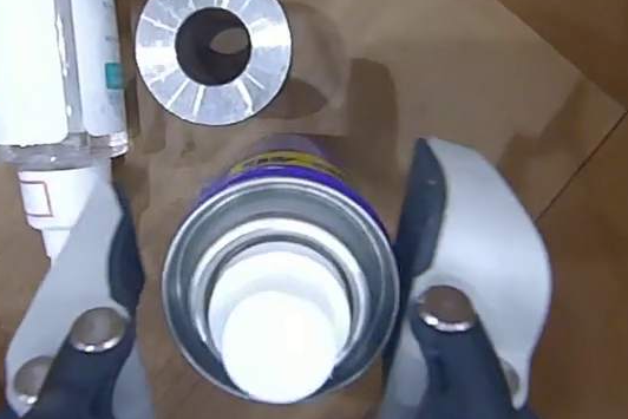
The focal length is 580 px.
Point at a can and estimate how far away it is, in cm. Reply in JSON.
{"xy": [282, 281], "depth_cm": 8.3}
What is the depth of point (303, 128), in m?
0.192
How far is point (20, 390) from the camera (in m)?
0.077
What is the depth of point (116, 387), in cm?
7.9
